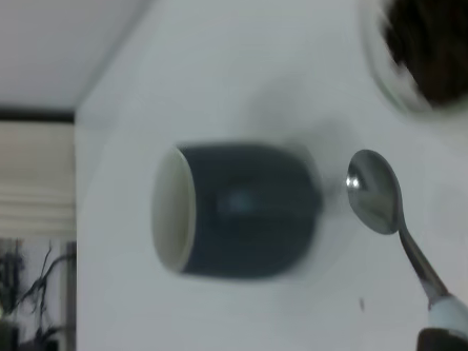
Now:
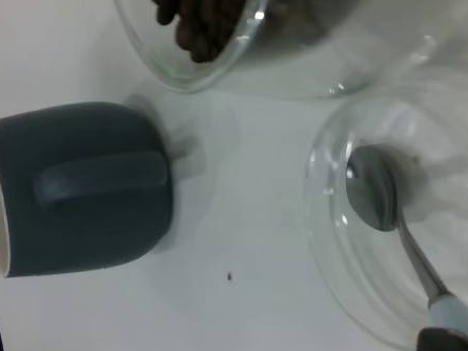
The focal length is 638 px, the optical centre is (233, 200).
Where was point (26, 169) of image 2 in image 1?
[214, 185]
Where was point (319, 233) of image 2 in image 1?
[464, 267]
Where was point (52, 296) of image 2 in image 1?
[151, 314]
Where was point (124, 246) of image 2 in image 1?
[269, 263]
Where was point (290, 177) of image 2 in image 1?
[443, 220]
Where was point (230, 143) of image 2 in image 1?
hidden
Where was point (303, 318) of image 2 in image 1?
hidden
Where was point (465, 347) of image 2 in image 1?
on the gripper
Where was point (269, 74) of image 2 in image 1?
[437, 137]
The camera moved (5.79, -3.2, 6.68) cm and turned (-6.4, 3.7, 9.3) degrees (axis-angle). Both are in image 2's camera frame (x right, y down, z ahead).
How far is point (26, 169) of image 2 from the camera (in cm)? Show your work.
In image 1: (214, 185)
Lens distortion: small
Without the rotation = (214, 185) rotated by (6.4, -3.7, -9.3) degrees = (164, 120)
Disparity in x = 164 − 26 = 138 px
Pixels from centre = 164 − 233 = -69 px
Depth = (focal length × move right − pixels from centre × move ahead) / disparity = (638 × 5.79 − (-69) × 6.68) / 138 = (3694.02 − (-460.92)) / 138 = 4154.94 / 138 = 30.1 cm
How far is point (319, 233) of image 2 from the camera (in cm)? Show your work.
In image 1: (464, 267)
Lens distortion: small
Without the rotation = (464, 267) rotated by (6.4, -3.7, -9.3) degrees = (420, 161)
Disparity in x = 420 − 319 = 101 px
Pixels from centre = 420 − 233 = 187 px
Depth = (focal length × move right − pixels from centre × move ahead) / disparity = (638 × 5.79 − 187 × 6.68) / 101 = (3694.02 − 1249.16) / 101 = 2444.86 / 101 = 24.2 cm
